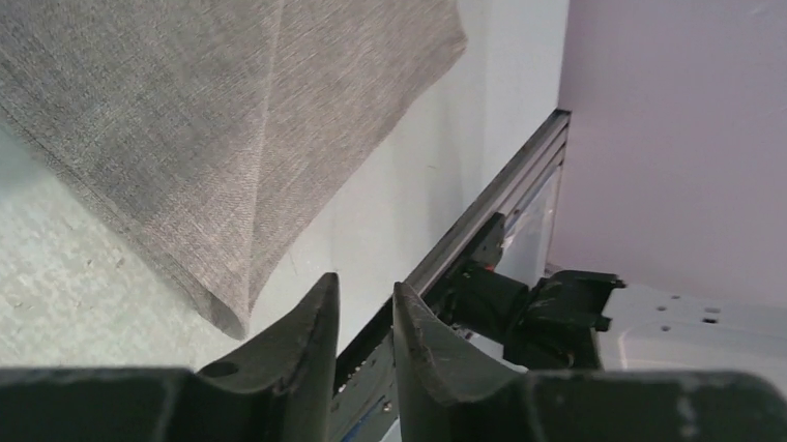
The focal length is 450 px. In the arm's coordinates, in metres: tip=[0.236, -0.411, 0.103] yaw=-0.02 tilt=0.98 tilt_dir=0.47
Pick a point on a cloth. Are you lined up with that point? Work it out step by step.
Cloth: at (204, 99)
Going straight down, the gripper lands at: (209, 223)
Error right in the picture ≈ 0.007 m
Error up in the picture ≈ 0.052 m
Picture right, in the arm's axes = (cos(yaw), sin(yaw)) = (cos(-0.02), sin(-0.02)) = (1.000, -0.020)
Picture up, in the arm's axes = (-sin(yaw), cos(yaw)) = (0.020, 1.000)
Move = error right * picture right + error up * picture up = 0.007 * (1.000, -0.020) + 0.052 * (0.020, 1.000) = (0.008, 0.052) m
New position = tip + move = (0.236, -0.411) + (0.008, 0.052) = (0.244, -0.359) m
Distance to move = sqrt(0.008^2 + 0.052^2) = 0.053 m
Lined up (within 0.02 m)? 0.053 >= 0.02, so no
